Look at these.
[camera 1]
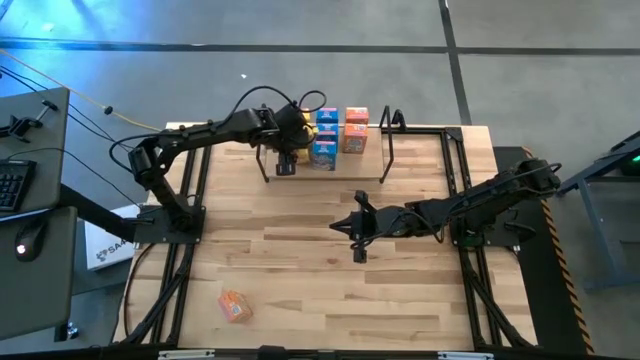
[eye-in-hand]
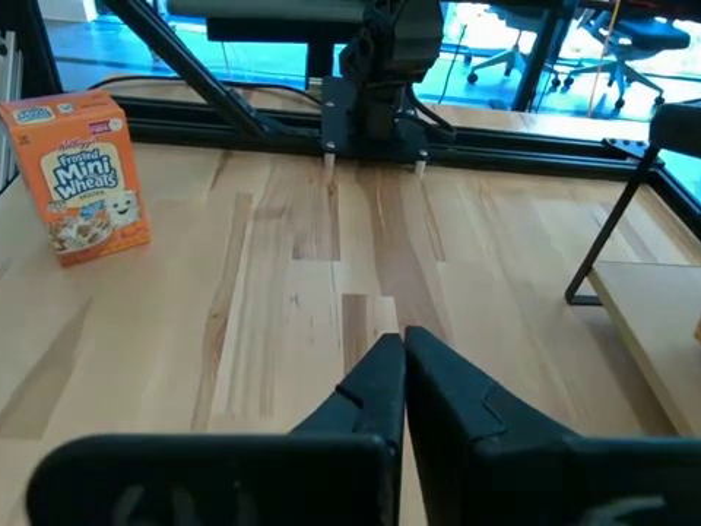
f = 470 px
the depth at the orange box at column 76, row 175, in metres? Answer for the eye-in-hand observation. About 0.341 m
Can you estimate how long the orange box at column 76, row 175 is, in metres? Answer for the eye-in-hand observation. About 0.125 m
